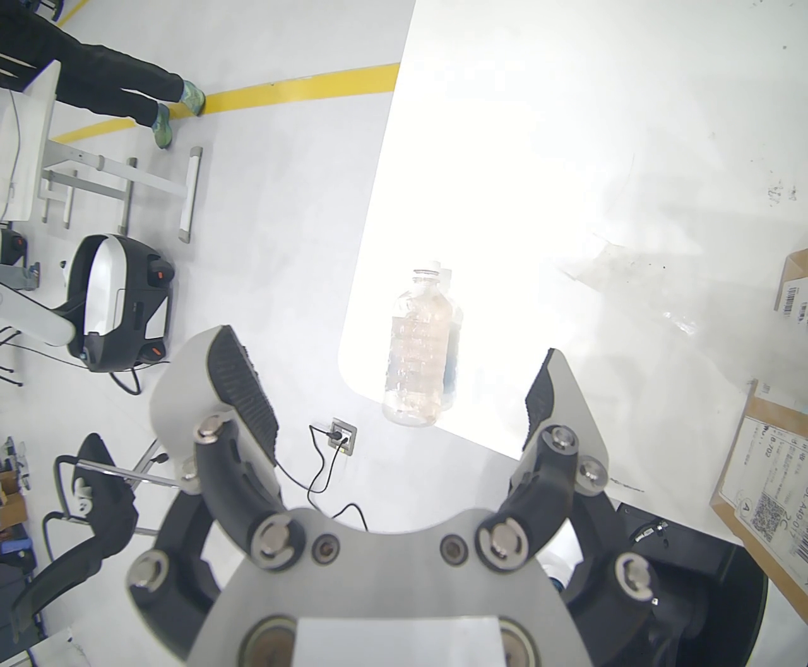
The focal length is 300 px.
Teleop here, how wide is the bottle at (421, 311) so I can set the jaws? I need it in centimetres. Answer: About 6.3 cm across.
